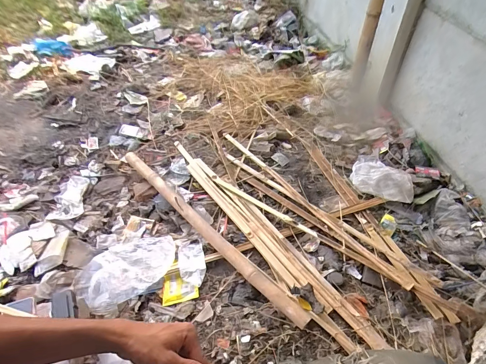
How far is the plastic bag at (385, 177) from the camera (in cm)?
113.6
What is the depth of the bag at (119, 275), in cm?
88.5
